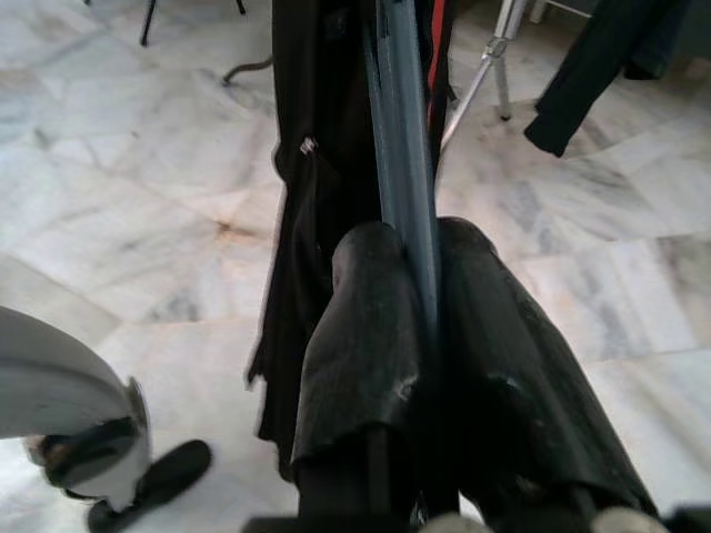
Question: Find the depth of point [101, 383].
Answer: Around 37.7 centimeters.

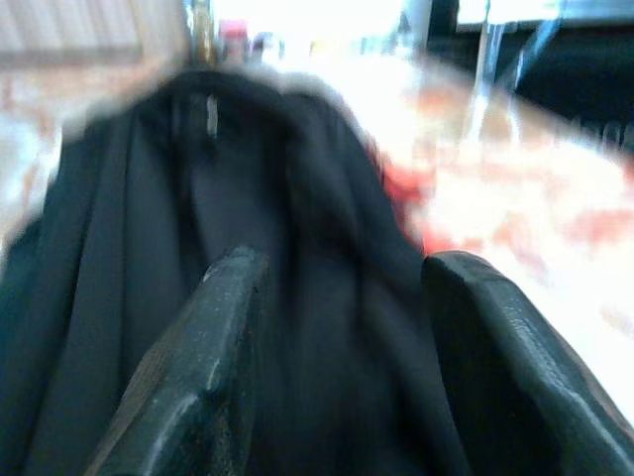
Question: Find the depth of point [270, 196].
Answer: Around 20.7 centimeters.

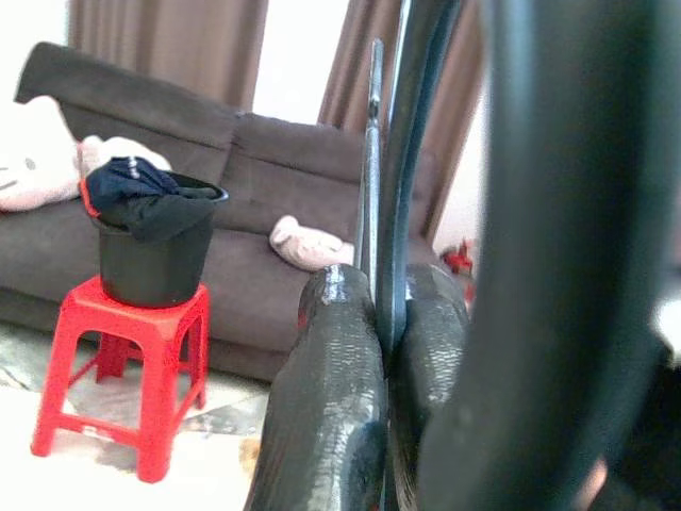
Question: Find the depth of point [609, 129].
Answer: Around 5.8 centimeters.

